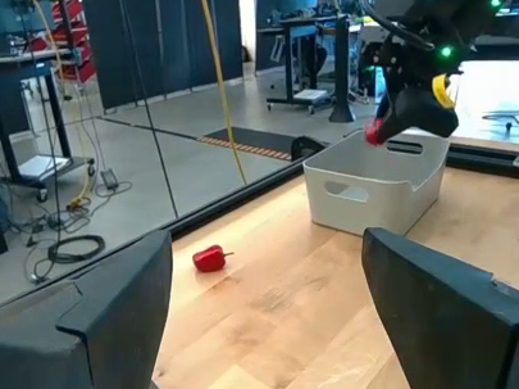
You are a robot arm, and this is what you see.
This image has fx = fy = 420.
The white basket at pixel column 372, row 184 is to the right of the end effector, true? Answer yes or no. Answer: yes
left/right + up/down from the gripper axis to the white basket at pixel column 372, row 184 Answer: right: 158 mm / down: 117 mm
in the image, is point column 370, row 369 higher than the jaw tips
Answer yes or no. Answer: no
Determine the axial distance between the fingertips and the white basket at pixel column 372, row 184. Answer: 356 mm
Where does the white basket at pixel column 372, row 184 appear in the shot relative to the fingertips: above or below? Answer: above
